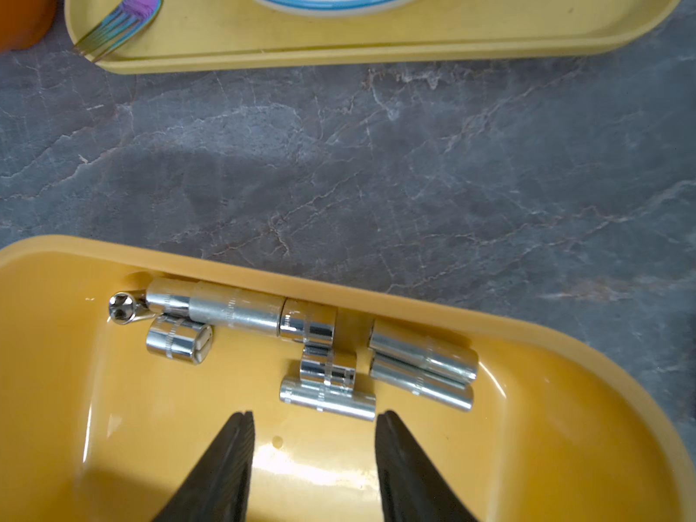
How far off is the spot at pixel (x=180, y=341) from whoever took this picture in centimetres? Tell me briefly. 13.3 cm.
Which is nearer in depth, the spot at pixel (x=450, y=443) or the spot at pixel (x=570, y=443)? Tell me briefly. I'd say the spot at pixel (x=570, y=443).
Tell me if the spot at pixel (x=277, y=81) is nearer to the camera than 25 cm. yes
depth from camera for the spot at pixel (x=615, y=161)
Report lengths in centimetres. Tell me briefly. Roughly 15.5 cm from the viewpoint.
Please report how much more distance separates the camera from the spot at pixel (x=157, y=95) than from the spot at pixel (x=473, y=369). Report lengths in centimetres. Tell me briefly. I'd say 2.3 cm.
